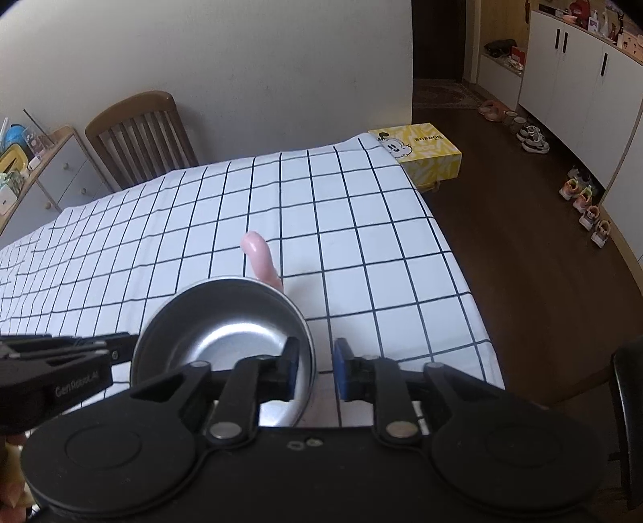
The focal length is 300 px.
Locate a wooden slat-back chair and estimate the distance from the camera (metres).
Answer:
[140, 136], 0.870 metres

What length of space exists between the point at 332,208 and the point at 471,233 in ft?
3.471

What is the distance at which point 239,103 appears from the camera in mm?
872

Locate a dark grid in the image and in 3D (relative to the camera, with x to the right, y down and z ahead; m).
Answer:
(281, 225), at (-0.036, -0.051, 0.310)

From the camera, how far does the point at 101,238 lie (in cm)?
35.6

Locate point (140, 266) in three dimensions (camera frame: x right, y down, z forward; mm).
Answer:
(-205, -10, 311)

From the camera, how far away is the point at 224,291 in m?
0.186

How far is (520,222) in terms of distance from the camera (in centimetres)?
115.2

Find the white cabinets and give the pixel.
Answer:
[579,79]

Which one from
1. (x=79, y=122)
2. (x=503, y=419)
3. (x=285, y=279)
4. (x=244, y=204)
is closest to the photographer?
(x=503, y=419)

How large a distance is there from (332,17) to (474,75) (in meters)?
2.089

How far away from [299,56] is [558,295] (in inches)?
51.58

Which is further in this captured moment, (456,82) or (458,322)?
(456,82)

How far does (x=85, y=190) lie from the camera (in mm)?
875

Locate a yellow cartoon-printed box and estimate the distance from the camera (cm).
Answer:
(426,155), 88.0 cm

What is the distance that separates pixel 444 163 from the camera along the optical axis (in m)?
0.893

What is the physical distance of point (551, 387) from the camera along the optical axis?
74.3 cm

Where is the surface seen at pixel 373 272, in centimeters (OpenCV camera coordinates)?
(5.2, -0.2, 26.2)

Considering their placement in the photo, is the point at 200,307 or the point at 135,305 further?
the point at 135,305

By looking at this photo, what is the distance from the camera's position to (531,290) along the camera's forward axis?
960mm

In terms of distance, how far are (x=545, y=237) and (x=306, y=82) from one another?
1224 mm
